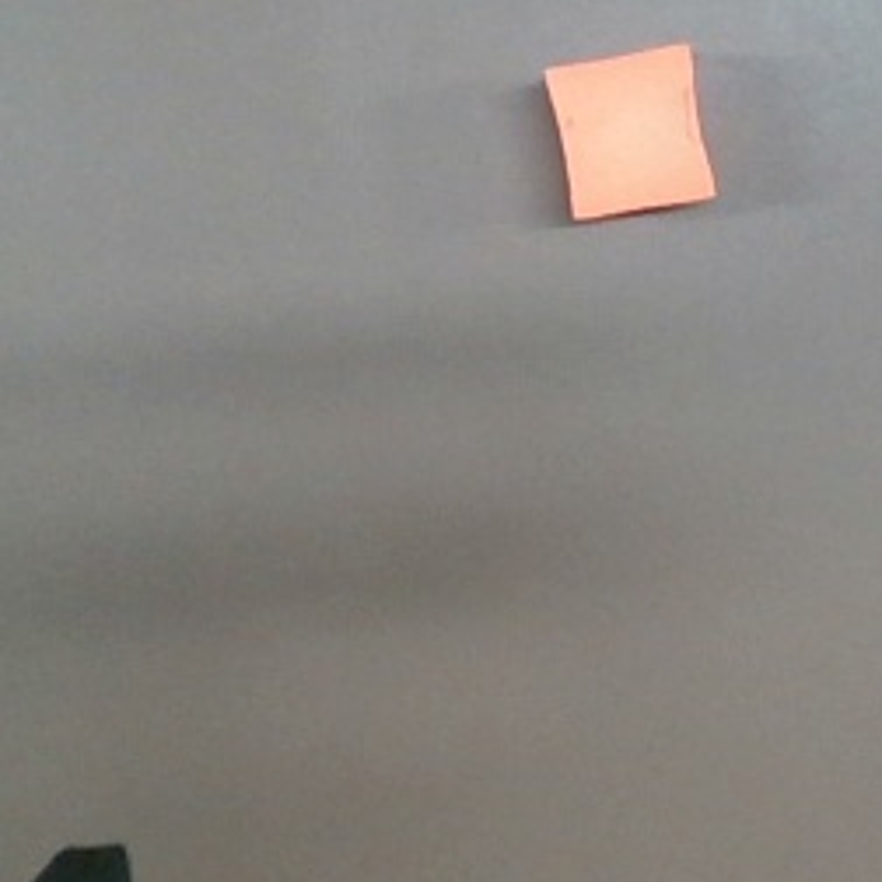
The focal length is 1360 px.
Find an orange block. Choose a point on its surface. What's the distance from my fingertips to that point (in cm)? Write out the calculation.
Where the fingertips would meet: at (535, 859), depth ≈ 16.4 cm
Orange block: at (628, 117), depth ≈ 56.7 cm
Forward = object depth - fingertip depth = 56.7 - 16.4 = 40.3 cm
Right of the fingertips ≈ 1.2 cm
Down from the fingertips ≈ -16.4 cm
Straight-line distance = √(forward² + right² + down²) = √(40.3² + 1.2² + (-16.4)²) = 43.5 cm
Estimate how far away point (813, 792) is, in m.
0.657
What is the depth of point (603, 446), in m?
0.633
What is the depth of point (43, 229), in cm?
62.2
